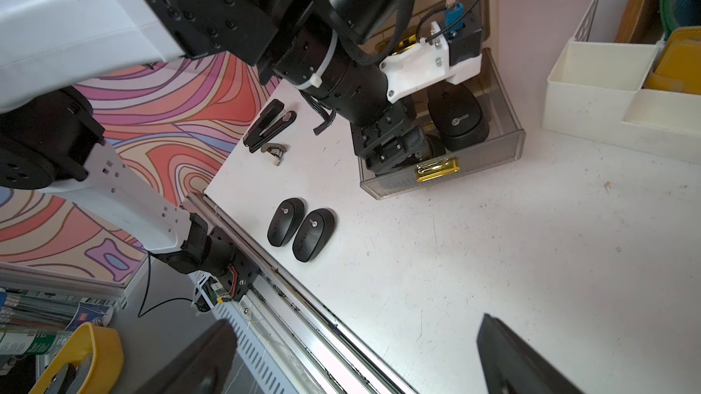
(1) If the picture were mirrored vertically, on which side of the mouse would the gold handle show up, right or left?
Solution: right
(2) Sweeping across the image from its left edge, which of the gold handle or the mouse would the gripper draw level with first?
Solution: the mouse
